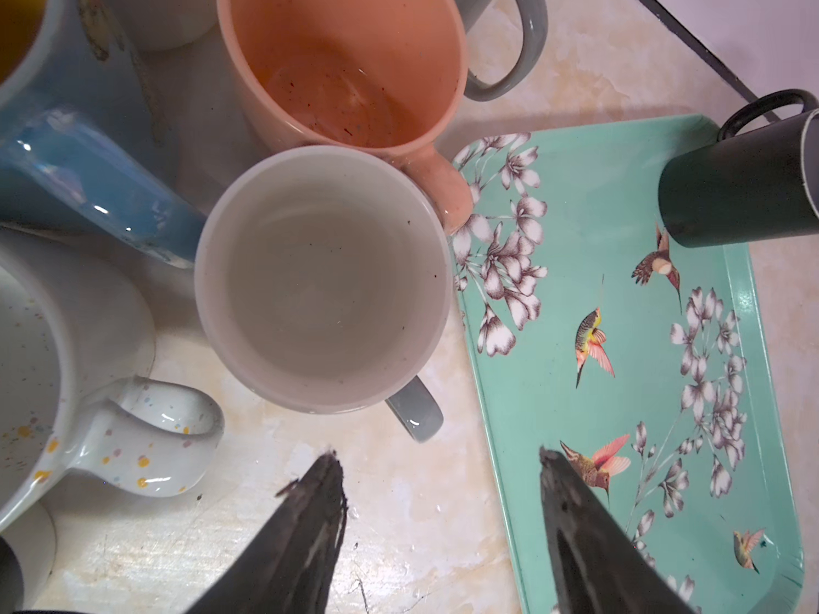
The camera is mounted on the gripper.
Reaching the peach mug at (343, 51) means the fingers travel 4.7 cm left, 9.6 cm up and 16.1 cm forward.
